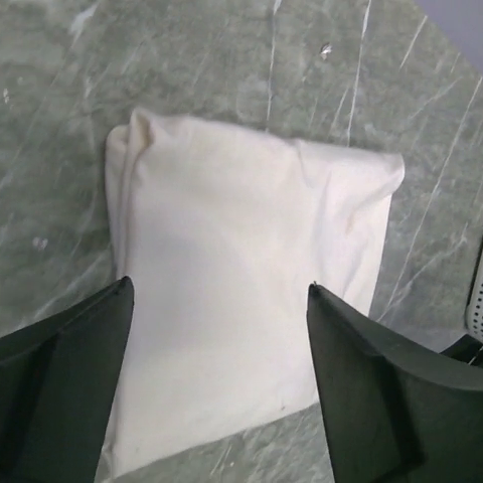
What is the fingertip distance to the cream cloth located at column 230, row 216? -> 112 millimeters
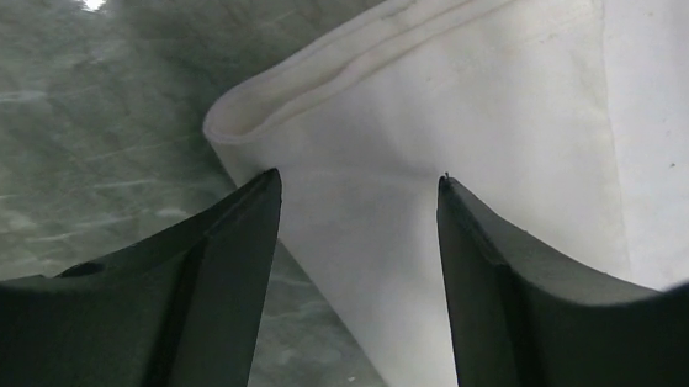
What is the fingertip distance to the cream cloth located at column 604, row 112? -> 102 millimeters
